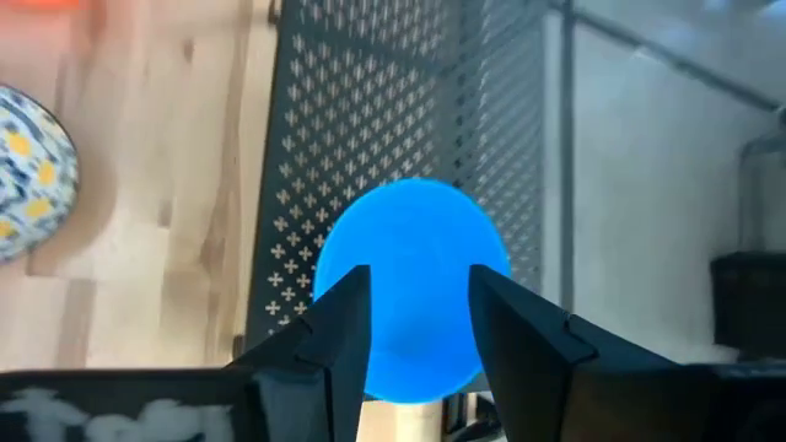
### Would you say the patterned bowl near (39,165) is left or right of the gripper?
left

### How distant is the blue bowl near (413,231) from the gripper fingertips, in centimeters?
12.6 cm

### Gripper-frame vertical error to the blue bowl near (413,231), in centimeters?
3.3 cm down

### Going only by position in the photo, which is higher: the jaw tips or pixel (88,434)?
the jaw tips

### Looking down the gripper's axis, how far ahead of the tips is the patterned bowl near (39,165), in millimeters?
158 mm

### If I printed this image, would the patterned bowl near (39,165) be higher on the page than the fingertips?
yes

